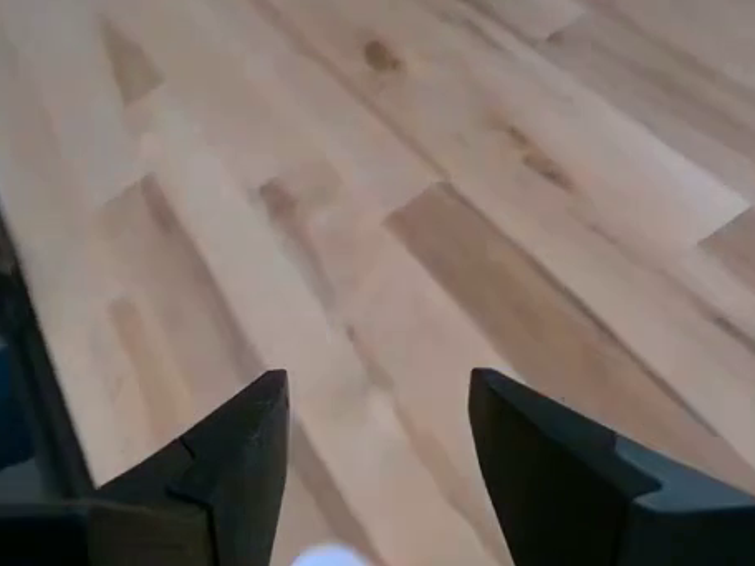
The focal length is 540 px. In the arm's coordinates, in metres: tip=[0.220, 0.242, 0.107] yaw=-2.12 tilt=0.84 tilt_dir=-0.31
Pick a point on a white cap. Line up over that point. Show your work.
White cap: pixel (335, 565)
Going straight down, the gripper lands at: (439, 471)
Offset right in the image ≈ -0.026 m
Offset up in the image ≈ -0.034 m
Image right, in the arm's axes = (cos(yaw), sin(yaw)) = (cos(-2.12), sin(-2.12)) = (-0.522, -0.853)
Image up, in the arm's axes = (-sin(yaw), cos(yaw)) = (0.853, -0.522)
Move = offset right · image right + offset up · image up = -0.026 · (-0.522, -0.853) + (-0.034) · (0.853, -0.522) = (-0.015, 0.040) m
Goal = tip + move = (0.220, 0.242) + (-0.015, 0.040) = (0.205, 0.282) m
Length of the move = √((-0.015)² + 0.040²) = 0.043 m
Already lined up (within 0.02 m)? 0.043 ≥ 0.02, so no
